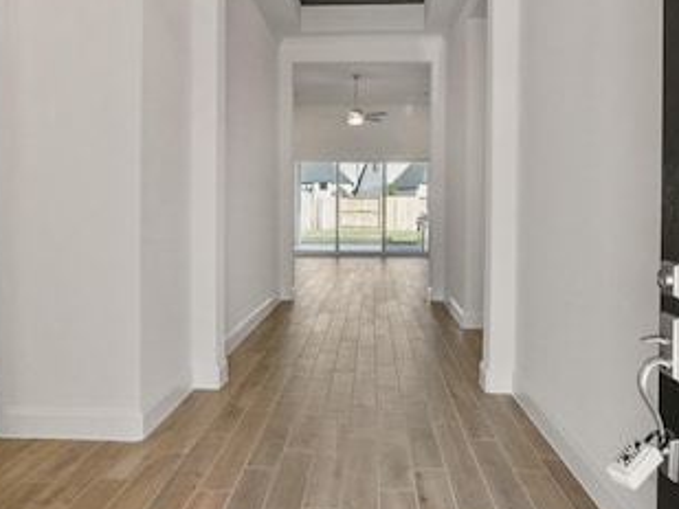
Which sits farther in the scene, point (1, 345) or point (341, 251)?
point (341, 251)

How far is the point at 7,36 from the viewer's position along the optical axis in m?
2.83

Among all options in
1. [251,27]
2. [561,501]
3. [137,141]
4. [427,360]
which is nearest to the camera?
[561,501]

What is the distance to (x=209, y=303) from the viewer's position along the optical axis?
375 centimetres

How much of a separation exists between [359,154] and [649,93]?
9.71 m

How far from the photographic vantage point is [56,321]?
2.97 m

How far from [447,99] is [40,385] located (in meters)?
4.62

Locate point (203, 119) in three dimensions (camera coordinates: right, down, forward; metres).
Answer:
(-0.78, -0.79, 3.63)

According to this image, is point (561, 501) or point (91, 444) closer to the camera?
point (561, 501)

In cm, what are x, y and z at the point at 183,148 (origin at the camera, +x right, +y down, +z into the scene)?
(-86, -60, 351)

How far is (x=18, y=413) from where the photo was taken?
3.03 m

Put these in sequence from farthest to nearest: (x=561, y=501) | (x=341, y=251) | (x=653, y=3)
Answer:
1. (x=341, y=251)
2. (x=561, y=501)
3. (x=653, y=3)

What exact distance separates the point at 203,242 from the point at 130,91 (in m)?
1.10

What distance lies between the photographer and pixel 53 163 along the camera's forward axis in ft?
9.49

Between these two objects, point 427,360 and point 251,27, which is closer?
point 427,360

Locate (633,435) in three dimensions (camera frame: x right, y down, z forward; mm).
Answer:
(898, 543, 1977)

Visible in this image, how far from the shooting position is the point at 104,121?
285 centimetres

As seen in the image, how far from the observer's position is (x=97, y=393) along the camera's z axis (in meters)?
2.99

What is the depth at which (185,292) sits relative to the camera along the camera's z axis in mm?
3622

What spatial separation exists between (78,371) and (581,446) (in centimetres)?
218

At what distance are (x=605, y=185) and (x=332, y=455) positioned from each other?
157 cm

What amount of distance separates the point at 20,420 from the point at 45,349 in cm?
34

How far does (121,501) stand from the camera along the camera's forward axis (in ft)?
7.93
